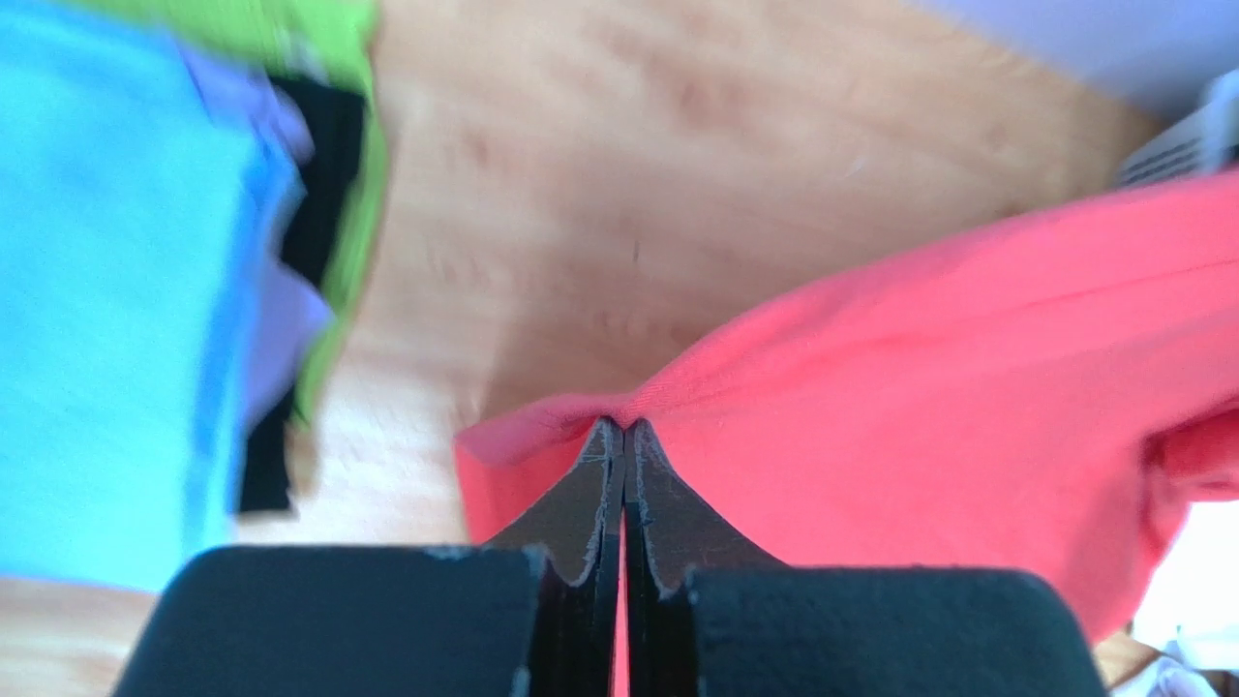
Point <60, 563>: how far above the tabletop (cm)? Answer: 10.6
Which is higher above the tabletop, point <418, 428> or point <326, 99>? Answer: point <326, 99>
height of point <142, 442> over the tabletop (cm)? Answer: 12.5
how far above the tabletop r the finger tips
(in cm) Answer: 28.4
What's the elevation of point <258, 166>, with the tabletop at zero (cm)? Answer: 13.1
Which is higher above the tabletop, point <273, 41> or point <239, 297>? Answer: point <239, 297>
